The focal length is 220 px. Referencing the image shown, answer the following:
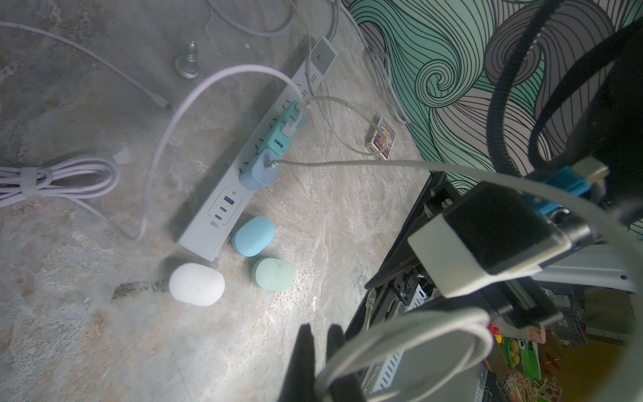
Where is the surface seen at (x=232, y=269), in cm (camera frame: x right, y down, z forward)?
(-11.5, 8.2, 30.6)

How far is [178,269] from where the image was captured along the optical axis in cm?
25.2

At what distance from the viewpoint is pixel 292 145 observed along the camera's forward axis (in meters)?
0.390

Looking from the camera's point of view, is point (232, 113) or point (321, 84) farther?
point (321, 84)

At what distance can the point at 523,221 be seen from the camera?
0.084 m

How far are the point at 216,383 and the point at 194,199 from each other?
0.215 metres

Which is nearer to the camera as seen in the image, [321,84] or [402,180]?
[321,84]

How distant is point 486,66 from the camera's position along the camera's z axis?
50.5cm

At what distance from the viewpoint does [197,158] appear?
30.0 centimetres

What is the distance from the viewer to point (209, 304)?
0.263 metres

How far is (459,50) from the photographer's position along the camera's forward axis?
0.515 meters

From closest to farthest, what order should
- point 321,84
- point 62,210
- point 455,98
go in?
point 62,210
point 321,84
point 455,98

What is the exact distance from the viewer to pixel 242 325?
0.994 ft

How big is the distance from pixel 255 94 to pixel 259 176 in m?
0.167

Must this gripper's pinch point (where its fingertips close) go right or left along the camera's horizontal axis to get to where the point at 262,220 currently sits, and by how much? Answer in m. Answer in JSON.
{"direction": "left", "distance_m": 0.076}

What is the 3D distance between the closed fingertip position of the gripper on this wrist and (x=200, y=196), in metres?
0.259

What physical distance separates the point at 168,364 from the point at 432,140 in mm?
739

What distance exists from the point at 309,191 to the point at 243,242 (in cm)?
14.7

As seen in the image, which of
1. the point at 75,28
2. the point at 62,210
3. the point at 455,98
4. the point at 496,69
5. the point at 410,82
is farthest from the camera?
the point at 410,82

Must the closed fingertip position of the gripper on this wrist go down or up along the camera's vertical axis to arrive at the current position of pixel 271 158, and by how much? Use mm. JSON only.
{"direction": "up", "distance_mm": 105}

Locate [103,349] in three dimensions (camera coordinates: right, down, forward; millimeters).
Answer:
(-215, 136, 226)

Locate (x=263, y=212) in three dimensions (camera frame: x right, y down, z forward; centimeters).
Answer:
(-8.1, 1.1, 34.2)

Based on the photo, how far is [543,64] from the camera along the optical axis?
1.486 ft

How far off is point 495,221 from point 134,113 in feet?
1.169

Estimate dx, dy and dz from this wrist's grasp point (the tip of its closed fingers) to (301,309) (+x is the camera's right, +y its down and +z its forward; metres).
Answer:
(-0.025, 0.104, 0.259)

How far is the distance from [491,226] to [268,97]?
369mm

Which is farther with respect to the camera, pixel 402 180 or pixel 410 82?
pixel 410 82
